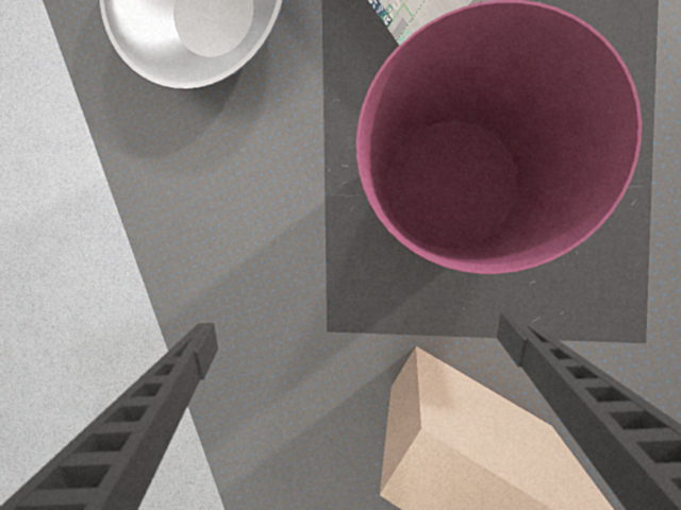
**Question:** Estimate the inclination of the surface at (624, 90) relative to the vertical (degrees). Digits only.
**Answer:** 0

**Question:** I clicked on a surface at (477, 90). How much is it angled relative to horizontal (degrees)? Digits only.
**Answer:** 88

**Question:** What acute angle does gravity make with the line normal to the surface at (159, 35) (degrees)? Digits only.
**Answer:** 37

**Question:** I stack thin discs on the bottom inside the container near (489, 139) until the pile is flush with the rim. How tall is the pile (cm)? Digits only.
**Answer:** 14.8

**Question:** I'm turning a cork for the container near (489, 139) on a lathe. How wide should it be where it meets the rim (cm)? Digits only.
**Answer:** 10.7

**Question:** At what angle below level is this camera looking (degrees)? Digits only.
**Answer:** 79

